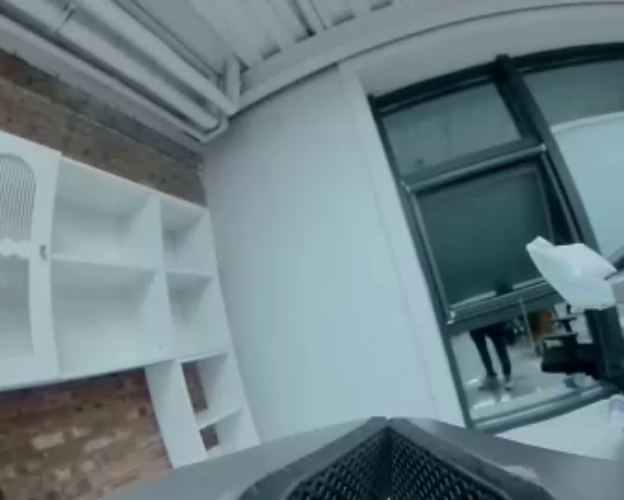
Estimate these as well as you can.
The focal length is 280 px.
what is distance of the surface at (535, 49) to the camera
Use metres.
1.364
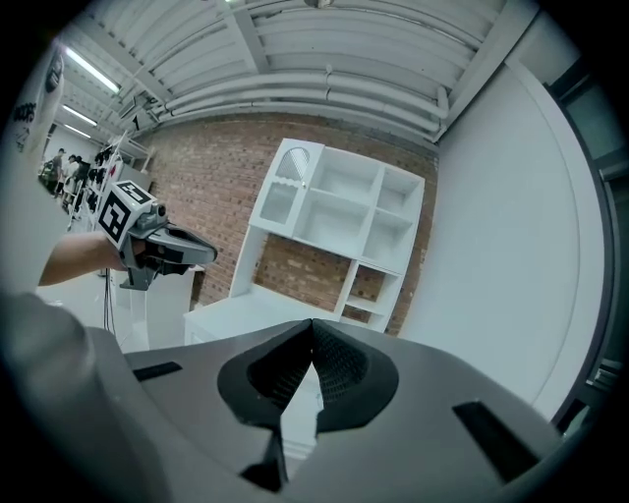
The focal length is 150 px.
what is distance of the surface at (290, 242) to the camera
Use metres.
1.193
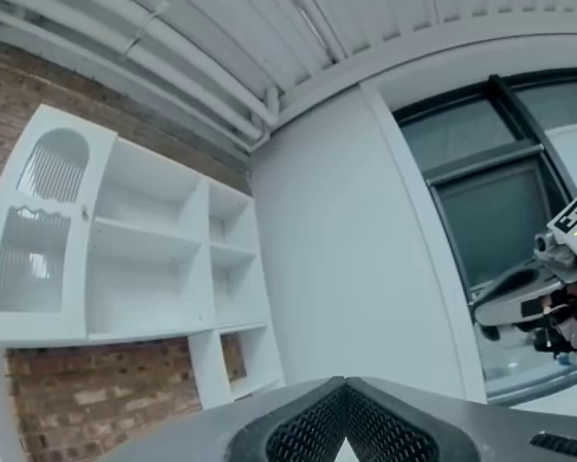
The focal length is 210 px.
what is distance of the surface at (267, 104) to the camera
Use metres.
1.533
